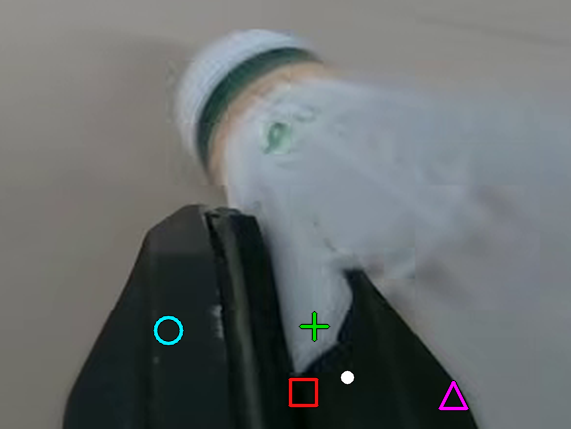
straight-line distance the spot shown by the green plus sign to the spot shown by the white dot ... 6 millimeters
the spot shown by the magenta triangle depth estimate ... 66 millimeters
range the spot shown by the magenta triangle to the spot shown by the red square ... 13 millimeters
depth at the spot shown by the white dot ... 64 millimeters
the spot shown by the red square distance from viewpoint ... 63 millimeters
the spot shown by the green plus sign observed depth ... 68 millimeters
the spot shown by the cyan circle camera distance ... 64 millimeters
